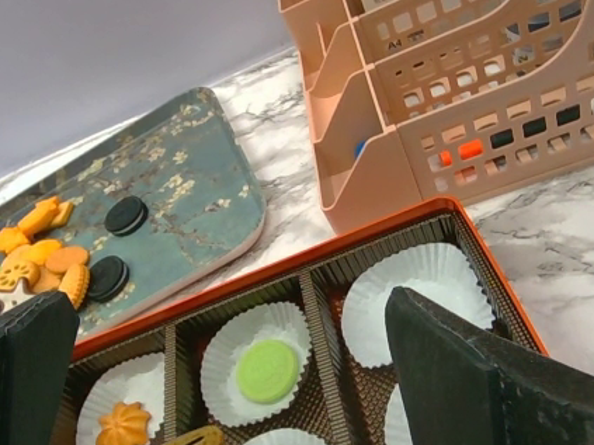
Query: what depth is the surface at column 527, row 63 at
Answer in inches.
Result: approximately 16.8 in
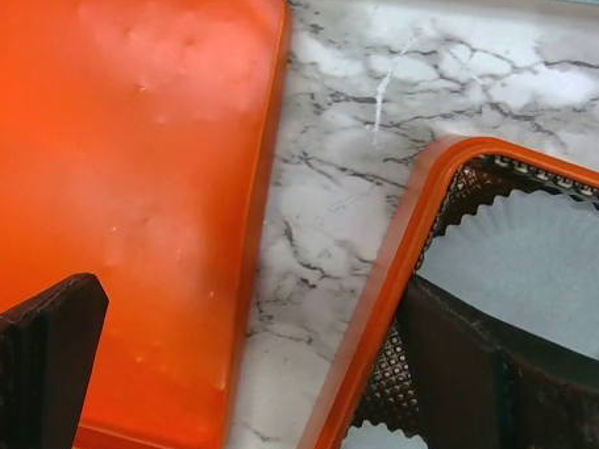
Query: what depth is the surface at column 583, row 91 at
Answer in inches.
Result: approximately 7.2 in
